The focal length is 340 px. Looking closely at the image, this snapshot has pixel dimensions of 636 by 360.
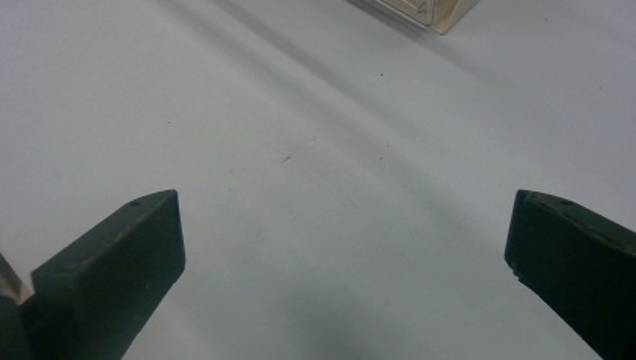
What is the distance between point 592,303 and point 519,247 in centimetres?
2.0

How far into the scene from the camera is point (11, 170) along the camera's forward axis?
0.543ft

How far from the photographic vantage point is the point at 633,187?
17.5 cm

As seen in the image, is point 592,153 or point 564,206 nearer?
point 564,206

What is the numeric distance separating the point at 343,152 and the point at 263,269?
7.2 cm

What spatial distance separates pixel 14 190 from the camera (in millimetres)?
161

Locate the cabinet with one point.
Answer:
(431, 10)

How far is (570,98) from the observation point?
0.20 meters

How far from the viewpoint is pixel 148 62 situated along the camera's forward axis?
0.655 ft

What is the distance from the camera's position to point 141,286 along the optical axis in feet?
0.23

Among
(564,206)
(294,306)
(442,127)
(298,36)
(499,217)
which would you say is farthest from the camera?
(298,36)

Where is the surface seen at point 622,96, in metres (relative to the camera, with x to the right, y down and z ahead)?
(0.182, -0.050, 0.202)

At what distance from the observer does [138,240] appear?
0.231ft

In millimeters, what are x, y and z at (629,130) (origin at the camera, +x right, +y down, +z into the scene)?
(176, -28, 191)

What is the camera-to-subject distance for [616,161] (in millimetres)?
181

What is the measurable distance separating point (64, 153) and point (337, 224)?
14.5cm

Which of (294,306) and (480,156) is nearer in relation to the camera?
(294,306)

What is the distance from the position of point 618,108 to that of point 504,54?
7.1 cm
